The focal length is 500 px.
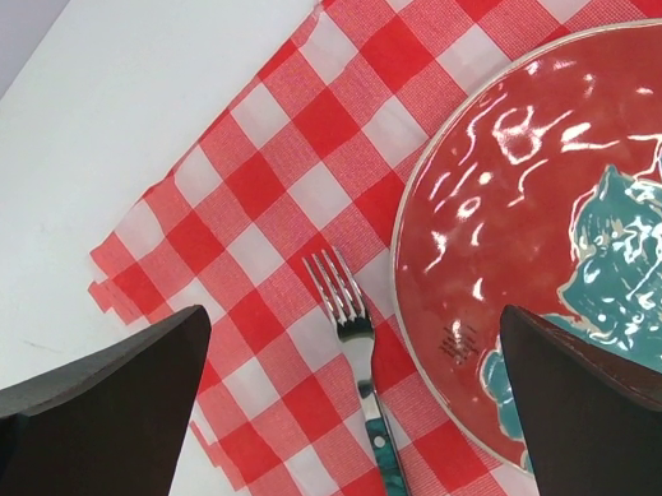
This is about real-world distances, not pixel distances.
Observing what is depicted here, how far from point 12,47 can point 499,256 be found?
0.391m

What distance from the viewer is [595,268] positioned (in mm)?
233

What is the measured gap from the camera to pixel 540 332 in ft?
0.379

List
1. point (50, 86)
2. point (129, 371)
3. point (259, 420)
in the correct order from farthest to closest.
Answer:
point (50, 86)
point (259, 420)
point (129, 371)

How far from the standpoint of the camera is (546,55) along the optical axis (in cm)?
23.0

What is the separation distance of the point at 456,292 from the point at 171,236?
189 millimetres

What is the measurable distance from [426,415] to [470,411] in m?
0.033

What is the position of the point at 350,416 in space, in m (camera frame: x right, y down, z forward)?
(0.011, 0.098, 0.290)

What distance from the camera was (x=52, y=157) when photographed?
15.57 inches

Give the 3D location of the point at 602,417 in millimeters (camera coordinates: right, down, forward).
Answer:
(48, 30, 85)

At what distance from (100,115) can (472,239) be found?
0.936 ft

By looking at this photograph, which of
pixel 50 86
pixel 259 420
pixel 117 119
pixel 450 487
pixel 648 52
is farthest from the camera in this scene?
pixel 50 86

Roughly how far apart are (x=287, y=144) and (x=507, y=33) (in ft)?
0.447

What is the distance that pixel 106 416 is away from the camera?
0.304ft

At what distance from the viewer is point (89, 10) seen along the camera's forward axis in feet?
1.249

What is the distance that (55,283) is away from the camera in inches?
15.49

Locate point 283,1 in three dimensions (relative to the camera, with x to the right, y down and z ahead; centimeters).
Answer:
(-2.9, -15.1, 31.2)

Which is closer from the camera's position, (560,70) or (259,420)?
(560,70)

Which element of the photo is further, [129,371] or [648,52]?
[648,52]

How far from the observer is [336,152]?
293 mm

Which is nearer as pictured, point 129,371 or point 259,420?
point 129,371

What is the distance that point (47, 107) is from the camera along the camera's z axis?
0.398 metres

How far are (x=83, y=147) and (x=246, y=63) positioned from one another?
15.0 cm
